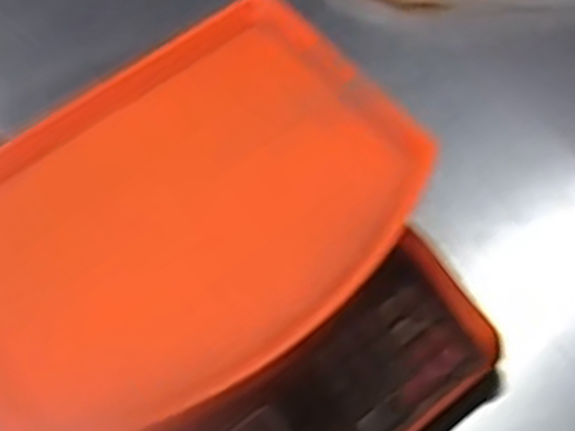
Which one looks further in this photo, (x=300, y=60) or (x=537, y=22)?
(x=537, y=22)

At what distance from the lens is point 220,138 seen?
62.5 cm

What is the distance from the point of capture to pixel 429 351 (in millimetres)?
603

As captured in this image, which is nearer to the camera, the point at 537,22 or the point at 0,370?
the point at 0,370

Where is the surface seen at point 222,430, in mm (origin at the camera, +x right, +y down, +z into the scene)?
(-36, 120, 577)

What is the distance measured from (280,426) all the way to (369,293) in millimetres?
91

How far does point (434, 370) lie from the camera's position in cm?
60.3

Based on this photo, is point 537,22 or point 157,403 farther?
point 537,22

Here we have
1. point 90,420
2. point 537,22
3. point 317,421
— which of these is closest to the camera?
point 90,420

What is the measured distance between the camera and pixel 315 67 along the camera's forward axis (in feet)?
2.08

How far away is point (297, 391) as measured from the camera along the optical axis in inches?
23.09

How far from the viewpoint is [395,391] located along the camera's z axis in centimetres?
60.1

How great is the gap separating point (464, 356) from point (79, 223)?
241 mm

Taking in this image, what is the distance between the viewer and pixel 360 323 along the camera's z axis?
594 millimetres

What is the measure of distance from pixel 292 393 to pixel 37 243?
16.9 centimetres

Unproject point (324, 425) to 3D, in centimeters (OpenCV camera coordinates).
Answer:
(2.2, 12.2, 59.1)

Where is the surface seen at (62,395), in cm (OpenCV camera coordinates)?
(-11.5, 9.2, 53.5)

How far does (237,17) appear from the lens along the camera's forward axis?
0.66 meters

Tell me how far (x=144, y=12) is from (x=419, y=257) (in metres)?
0.48

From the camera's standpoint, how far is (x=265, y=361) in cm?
54.9

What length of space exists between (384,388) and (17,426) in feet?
0.68

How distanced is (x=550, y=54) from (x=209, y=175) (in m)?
0.34

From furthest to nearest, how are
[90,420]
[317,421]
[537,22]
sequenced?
[537,22] > [317,421] > [90,420]
